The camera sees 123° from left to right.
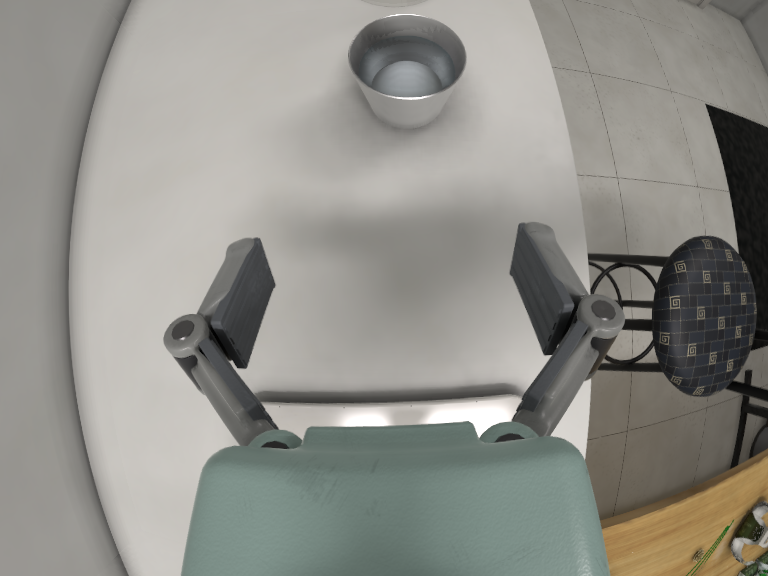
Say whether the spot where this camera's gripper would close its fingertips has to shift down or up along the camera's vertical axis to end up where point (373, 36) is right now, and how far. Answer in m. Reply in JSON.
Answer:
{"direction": "up", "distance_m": 0.171}

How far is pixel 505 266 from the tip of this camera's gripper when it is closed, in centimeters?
14.8

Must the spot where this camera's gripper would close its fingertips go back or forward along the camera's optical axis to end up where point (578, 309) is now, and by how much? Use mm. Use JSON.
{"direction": "back", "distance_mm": 44}

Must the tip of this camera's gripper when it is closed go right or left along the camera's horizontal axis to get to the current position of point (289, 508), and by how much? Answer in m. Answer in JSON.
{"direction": "left", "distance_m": 0.017}

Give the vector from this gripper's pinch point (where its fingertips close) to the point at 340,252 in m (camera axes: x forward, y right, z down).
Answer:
(0.125, -0.034, -0.013)

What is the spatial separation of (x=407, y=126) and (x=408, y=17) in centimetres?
8.7

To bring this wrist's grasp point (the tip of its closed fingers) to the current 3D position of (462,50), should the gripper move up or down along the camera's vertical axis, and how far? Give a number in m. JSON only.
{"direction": "up", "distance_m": 0.149}

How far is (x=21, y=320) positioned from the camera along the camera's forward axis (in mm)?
209

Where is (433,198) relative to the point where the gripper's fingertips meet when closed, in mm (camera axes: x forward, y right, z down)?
(124, 35, -53)

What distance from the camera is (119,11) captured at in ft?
0.919

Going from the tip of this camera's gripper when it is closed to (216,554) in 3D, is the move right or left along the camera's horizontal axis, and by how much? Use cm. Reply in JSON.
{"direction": "left", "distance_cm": 2.8}

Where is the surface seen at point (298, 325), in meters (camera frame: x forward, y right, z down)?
(0.260, -0.064, 0.028)

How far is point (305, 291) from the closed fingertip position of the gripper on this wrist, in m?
0.140

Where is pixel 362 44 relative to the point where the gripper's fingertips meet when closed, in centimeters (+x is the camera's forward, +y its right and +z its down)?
(8.1, -1.8, -16.2)

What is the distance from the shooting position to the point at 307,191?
26.4cm

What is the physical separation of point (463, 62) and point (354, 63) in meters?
0.075

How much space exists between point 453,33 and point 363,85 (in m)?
0.078

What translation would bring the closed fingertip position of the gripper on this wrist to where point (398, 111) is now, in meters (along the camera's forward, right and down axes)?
(0.090, 0.008, -0.108)

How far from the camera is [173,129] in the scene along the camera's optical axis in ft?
0.899

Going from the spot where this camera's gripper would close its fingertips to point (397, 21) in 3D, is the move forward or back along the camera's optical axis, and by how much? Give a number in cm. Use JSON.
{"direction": "forward", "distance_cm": 7.6}
